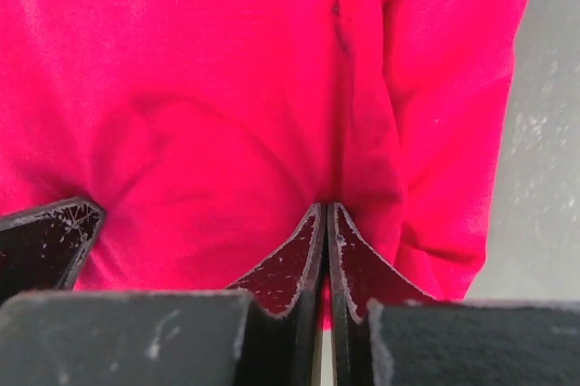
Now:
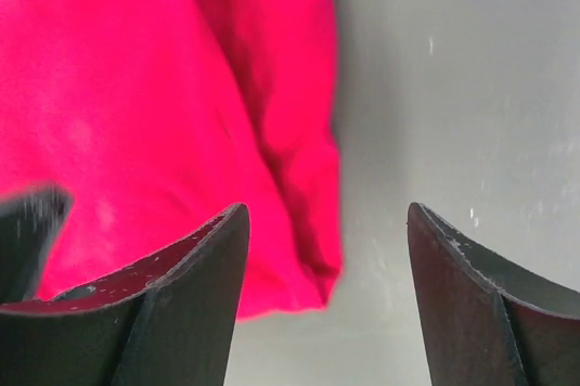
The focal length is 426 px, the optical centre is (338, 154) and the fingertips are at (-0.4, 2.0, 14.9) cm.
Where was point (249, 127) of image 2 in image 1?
[379, 15]
